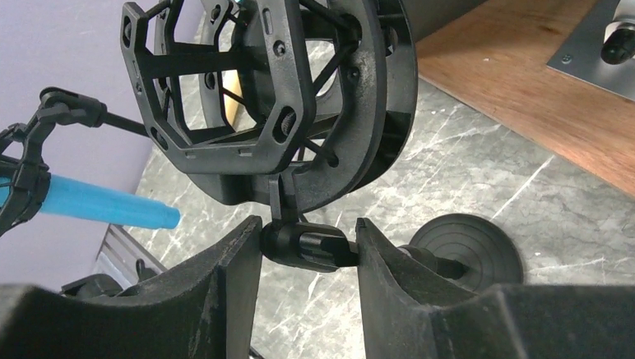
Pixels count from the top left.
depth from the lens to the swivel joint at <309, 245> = 13 cm
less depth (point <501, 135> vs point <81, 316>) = point <81, 316>
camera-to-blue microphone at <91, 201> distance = 32 cm
